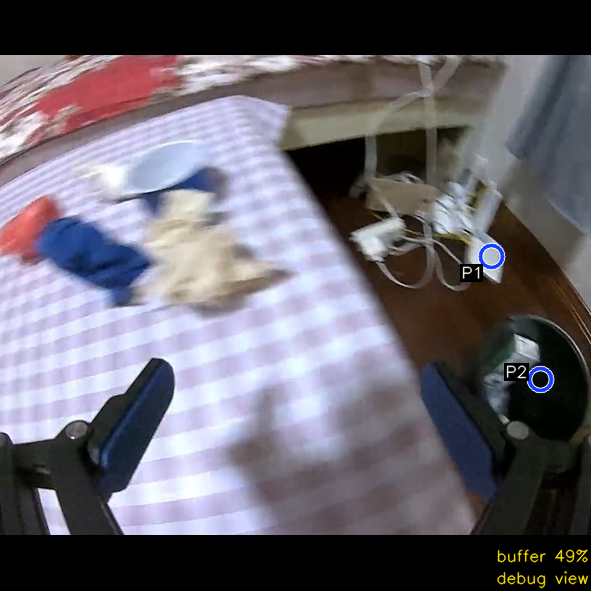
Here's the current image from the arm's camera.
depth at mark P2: 47.9 cm
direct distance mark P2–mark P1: 40.2 cm
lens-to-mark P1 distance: 76.9 cm
